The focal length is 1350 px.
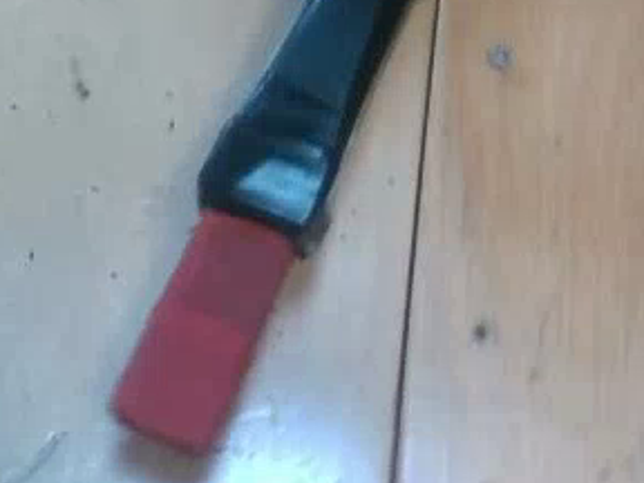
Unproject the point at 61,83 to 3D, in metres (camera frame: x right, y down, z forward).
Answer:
(-0.061, -0.037, 0.315)

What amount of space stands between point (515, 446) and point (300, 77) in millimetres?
92

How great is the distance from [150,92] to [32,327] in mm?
62

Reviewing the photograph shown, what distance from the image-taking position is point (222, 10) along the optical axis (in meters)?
0.325

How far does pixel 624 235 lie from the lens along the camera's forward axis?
31.2 cm

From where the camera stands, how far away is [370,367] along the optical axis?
29.6cm

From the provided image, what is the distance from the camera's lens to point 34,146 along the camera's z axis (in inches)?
12.14

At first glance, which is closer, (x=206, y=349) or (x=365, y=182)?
(x=206, y=349)

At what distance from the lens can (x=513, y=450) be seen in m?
0.292

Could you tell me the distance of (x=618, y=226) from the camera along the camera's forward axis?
31.3 centimetres

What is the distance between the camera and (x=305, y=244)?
0.297 metres

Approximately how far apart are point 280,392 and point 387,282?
35 mm

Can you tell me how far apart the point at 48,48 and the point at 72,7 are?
0.040ft

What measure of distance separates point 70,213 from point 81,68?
0.037 m

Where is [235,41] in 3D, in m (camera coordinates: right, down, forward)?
(-0.021, -0.048, 0.322)

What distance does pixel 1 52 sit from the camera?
31.6cm

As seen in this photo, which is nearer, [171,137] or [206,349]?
[206,349]

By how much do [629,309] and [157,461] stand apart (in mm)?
110

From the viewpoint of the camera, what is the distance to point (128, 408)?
27.5 centimetres

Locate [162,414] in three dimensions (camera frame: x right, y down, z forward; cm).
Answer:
(-3.2, 3.5, 27.4)
